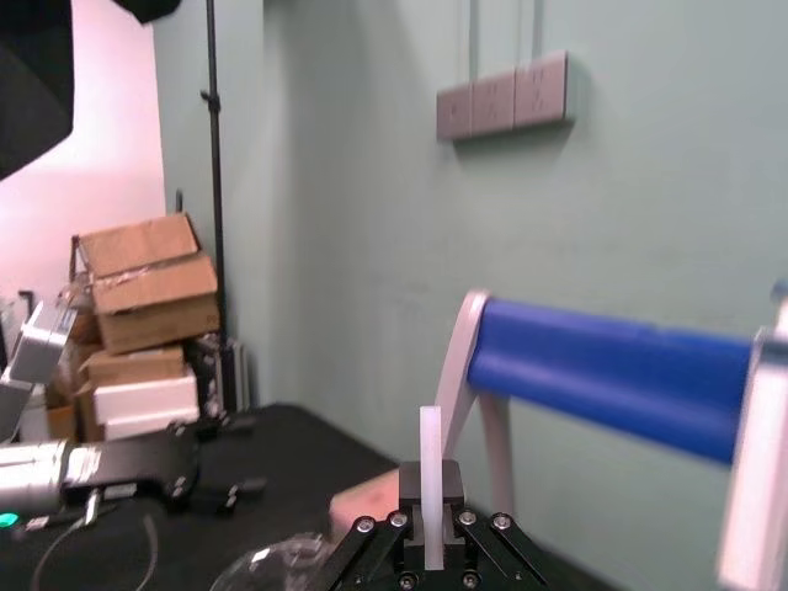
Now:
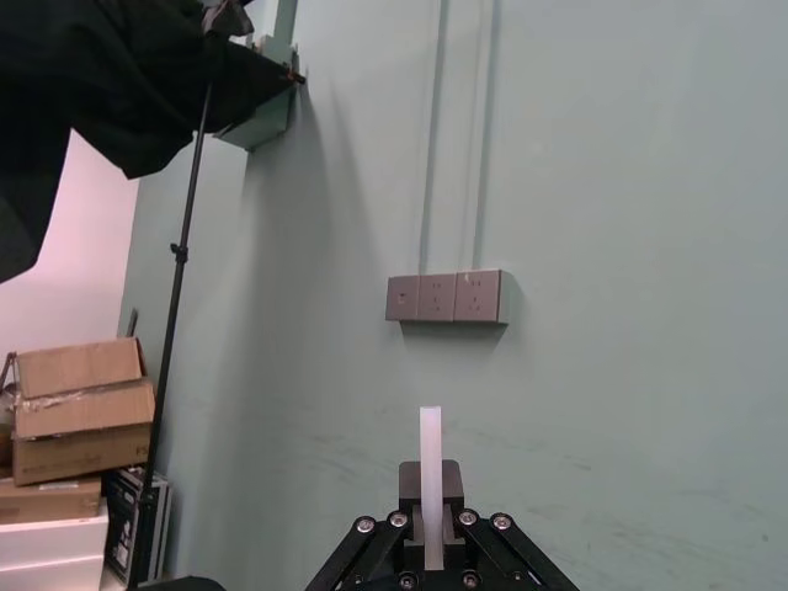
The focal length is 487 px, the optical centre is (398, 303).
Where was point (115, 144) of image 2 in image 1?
out of view
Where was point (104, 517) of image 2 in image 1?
[191, 378]
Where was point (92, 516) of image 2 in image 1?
[181, 377]
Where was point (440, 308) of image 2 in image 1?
[497, 115]
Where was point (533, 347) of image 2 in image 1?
[607, 140]
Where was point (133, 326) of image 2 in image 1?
[180, 207]
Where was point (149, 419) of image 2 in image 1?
[213, 289]
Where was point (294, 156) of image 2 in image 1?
out of view
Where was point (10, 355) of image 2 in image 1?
[74, 238]
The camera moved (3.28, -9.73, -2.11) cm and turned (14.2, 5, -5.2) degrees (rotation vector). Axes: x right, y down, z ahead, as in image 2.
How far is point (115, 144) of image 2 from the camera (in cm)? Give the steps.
Match in image 1: out of view, so can't triangulate
Depth ~ 110.2 cm
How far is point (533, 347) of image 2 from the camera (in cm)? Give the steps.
Match in image 1: (607, 140)
Lens distortion: small
With the camera's turn undone = (607, 140) rotated by (-14.2, -5, 5.2) degrees = (558, 285)
Shift in y = 285 - 347 = -62 px
Pixels from centre = 285 - 303 = -18 px
Depth = (focal length * move down - pixels from centre * move ahead) / shift = (487 * (-9.73) - (-18) * (-2.11)) / (-62) = (-4738.51 - 37.98) / (-62) = -4776.49 / (-62) = 77.0 cm
